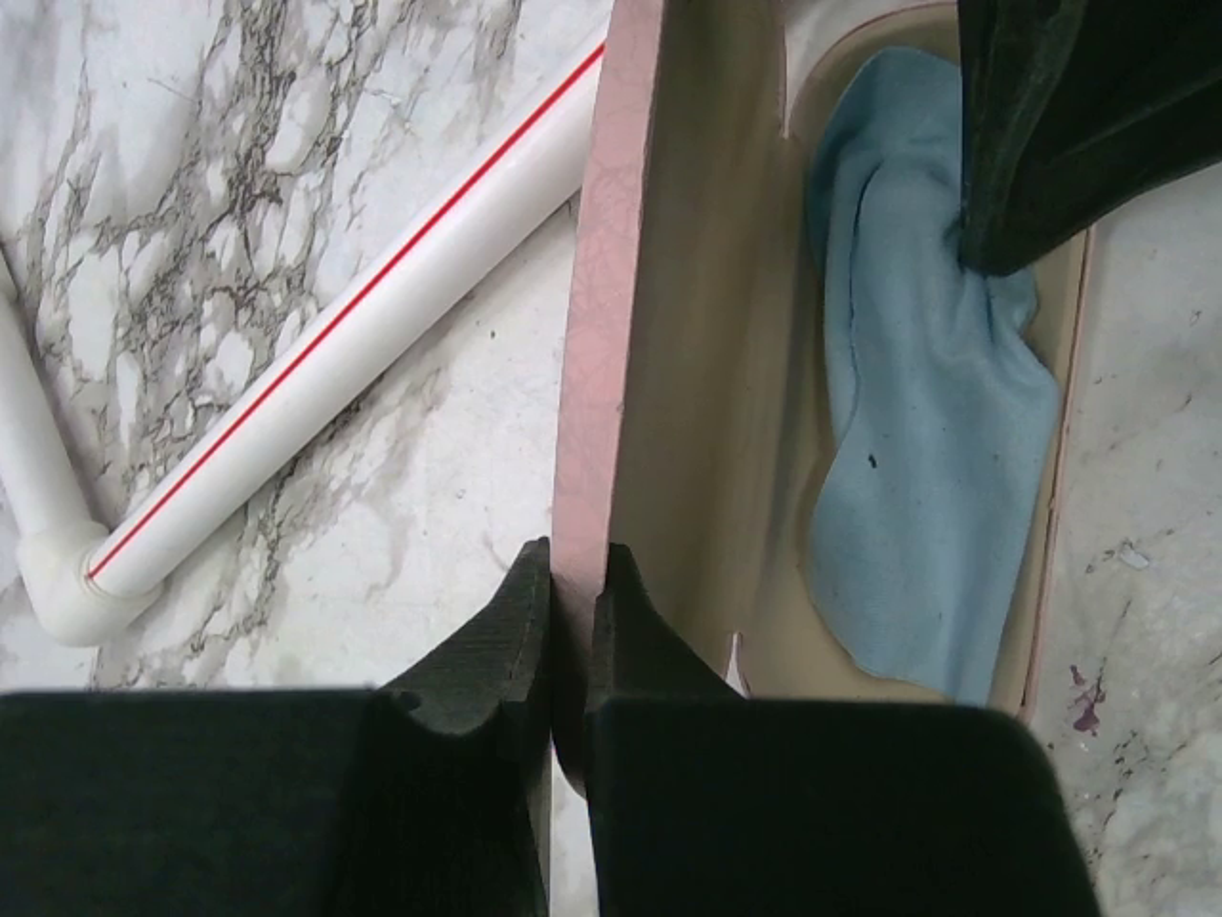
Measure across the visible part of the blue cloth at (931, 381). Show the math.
Real size ≈ 12.8 cm
Edge pixels: (930, 686), (933, 58)
Size in pixels = √((933 − 930)² + (686 − 58)²) = 628 px
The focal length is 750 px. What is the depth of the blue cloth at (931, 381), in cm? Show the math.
Depth = focal length × real size ÷ size in pixels = 750 × 12.8 ÷ 628 = 15.3 cm
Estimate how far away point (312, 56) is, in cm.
25.4
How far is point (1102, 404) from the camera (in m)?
0.15
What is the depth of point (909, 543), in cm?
15.2
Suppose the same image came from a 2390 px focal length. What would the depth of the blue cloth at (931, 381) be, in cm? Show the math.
Depth = focal length × real size ÷ size in pixels = 2390 × 12.8 ÷ 628 = 48.7 cm
